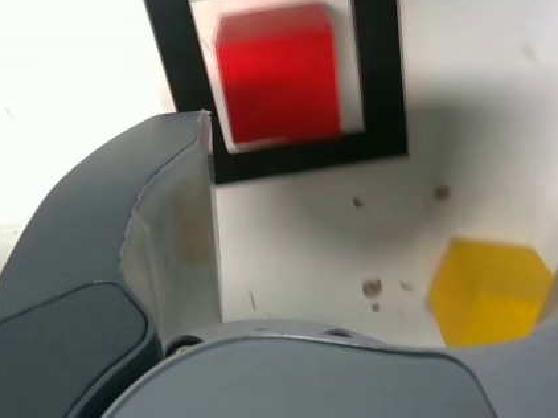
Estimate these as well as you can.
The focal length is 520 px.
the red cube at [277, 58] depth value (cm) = 17.6
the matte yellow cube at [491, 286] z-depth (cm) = 22.9
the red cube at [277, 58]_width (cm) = 3.9
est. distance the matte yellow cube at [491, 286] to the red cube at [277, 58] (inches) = 5.8
